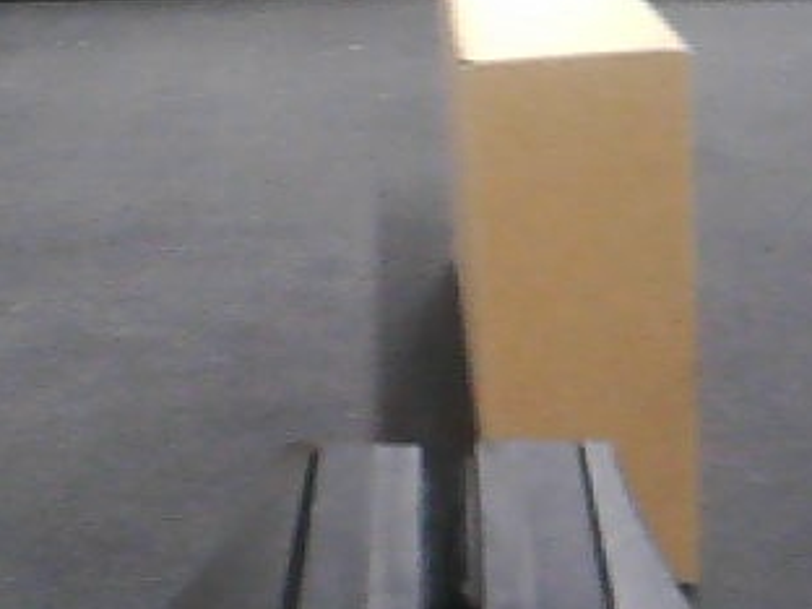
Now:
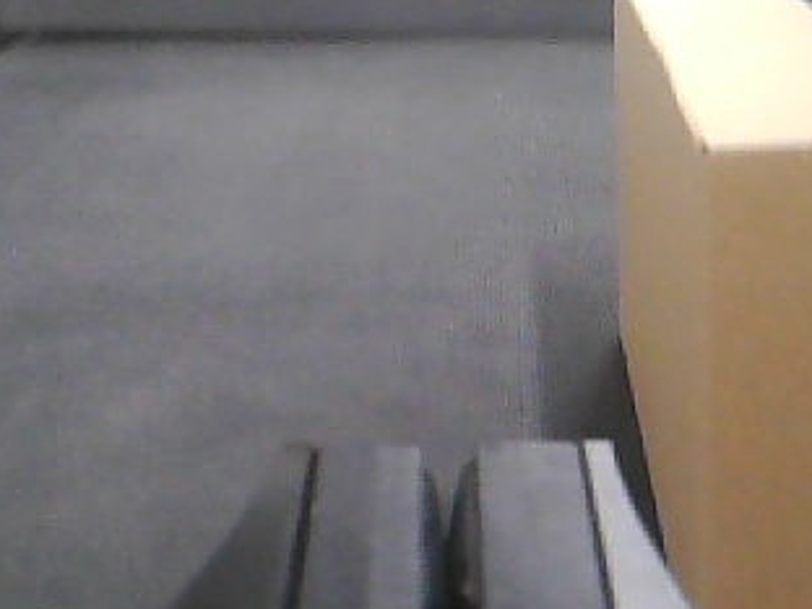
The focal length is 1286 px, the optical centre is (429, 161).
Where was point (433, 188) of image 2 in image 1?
[286, 135]
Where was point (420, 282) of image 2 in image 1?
[268, 220]
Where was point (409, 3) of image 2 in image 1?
out of view
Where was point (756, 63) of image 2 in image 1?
out of view
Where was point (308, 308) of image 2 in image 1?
[157, 247]
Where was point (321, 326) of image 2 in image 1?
[168, 263]
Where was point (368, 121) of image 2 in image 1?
[227, 75]
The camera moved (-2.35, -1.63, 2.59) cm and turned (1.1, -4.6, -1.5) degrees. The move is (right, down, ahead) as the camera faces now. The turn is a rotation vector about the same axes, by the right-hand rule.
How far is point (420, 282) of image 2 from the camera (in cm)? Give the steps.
Match in image 1: (268, 220)
Lens distortion: small
Corrected for the turn = (268, 220) rotated by (-1.1, 4.6, 1.5) degrees = (370, 241)
Shift in x = 370 - 420 = -50 px
Pixels from centre = 370 - 429 = -59 px
Depth = (focal length * move right - pixels from centre * move ahead) / shift = (1286 * (-2.35) - (-59) * 2.59) / (-50) = (-3022.1 - (-152.81)) / (-50) = -2869.29 / (-50) = 57.4 cm
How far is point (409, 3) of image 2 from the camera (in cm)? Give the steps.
Match in image 1: out of view, so can't triangulate
Depth by eye: about 101.7 cm
